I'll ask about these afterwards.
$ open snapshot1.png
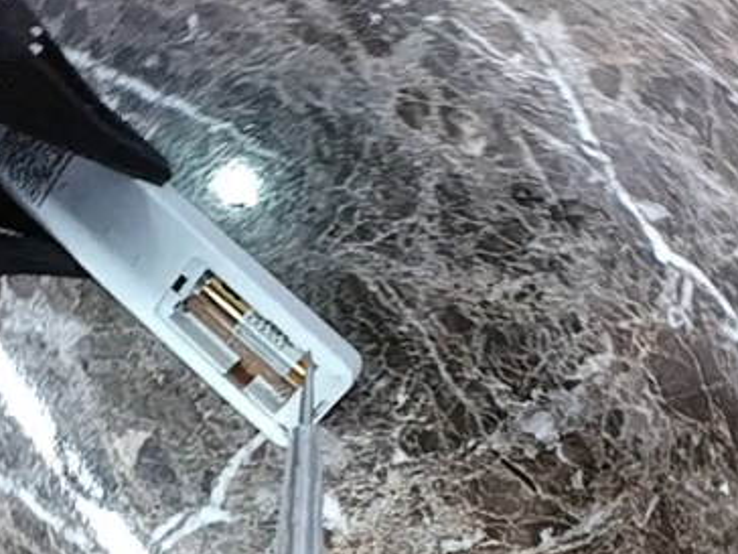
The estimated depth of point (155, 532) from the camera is 0.234 m.
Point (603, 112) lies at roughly 0.273 m from the camera.
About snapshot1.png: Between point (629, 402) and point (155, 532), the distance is 0.181 m.
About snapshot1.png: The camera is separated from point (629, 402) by 0.241 m.
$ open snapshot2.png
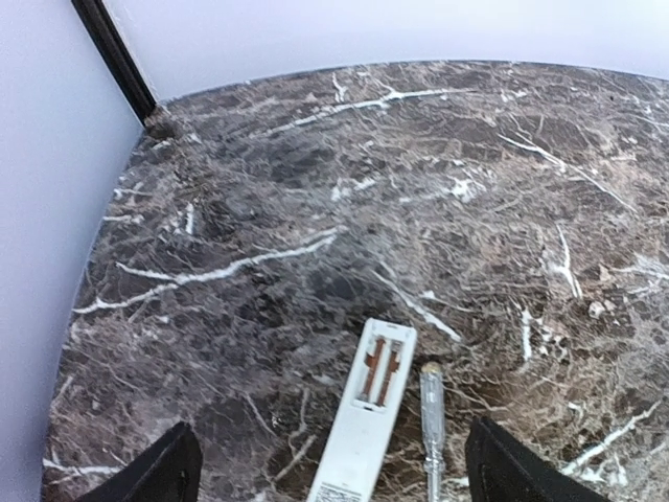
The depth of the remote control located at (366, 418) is 0.205 m.
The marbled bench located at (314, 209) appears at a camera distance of 0.323 m.
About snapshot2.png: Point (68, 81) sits 0.350 m from the camera.
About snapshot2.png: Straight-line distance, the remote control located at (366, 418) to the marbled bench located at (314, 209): 0.188 m.
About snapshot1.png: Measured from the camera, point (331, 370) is 0.209 m away.
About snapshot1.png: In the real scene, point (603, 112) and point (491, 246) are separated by 0.078 m, point to point.
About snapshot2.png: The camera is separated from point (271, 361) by 0.256 m.
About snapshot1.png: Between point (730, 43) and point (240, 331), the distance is 0.252 m.
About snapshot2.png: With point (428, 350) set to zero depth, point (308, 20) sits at 0.178 m.
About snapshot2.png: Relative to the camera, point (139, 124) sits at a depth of 0.526 m.
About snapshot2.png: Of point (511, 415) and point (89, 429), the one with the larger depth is point (89, 429).
